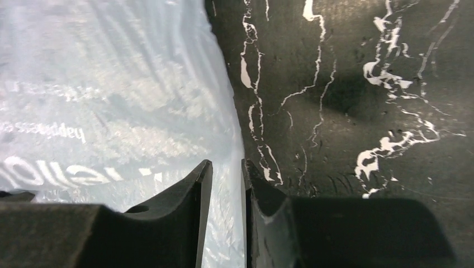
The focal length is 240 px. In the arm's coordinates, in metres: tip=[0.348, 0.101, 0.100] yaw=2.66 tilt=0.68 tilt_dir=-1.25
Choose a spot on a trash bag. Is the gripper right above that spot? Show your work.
Trash bag: pixel (117, 108)
Where the gripper would land: (275, 121)
Error right in the picture ≈ -0.159 m
Error up in the picture ≈ 0.000 m
Picture right, in the arm's axes = (cos(yaw), sin(yaw)) = (cos(2.66), sin(2.66)) = (-0.886, 0.463)
Picture up, in the arm's axes = (-sin(yaw), cos(yaw)) = (-0.463, -0.886)
Move = error right · picture right + error up · picture up = -0.159 · (-0.886, 0.463) + 0.000 · (-0.463, -0.886) = (0.141, -0.074) m
Target = tip + move = (0.348, 0.101) + (0.141, -0.074) = (0.489, 0.027) m
Length of the move = √(0.141² + (-0.074)²) = 0.159 m
Lined up (within 0.02 m)? 0.159 ≥ 0.02, so no
